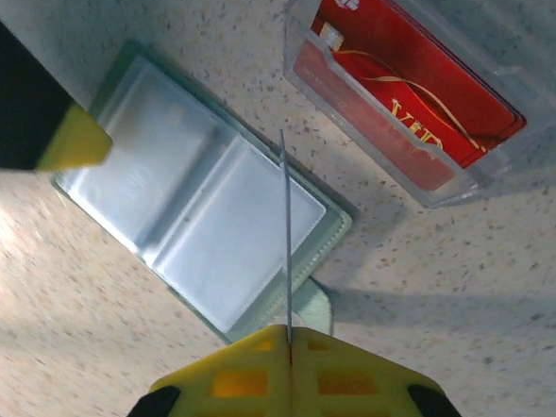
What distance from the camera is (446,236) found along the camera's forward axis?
18.0 cm

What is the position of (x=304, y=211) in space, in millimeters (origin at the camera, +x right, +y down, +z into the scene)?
(14, 2, 190)

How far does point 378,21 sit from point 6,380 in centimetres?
33.3

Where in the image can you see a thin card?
(286, 224)

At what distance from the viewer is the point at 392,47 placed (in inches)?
5.46

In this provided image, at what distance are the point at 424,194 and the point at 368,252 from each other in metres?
0.040

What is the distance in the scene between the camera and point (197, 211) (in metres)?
0.205

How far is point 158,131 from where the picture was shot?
0.204 metres

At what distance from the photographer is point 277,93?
194 millimetres

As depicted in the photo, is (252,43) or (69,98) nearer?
(69,98)

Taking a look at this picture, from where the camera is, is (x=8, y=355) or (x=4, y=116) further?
(x=8, y=355)

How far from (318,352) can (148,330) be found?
18.9 centimetres

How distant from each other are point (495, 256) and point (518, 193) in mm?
32

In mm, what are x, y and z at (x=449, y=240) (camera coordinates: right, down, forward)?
(85, 16, 180)

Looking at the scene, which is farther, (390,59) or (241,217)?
(241,217)

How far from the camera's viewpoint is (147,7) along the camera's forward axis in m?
0.206

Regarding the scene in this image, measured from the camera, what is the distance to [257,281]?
0.661 feet

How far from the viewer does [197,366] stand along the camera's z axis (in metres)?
0.070
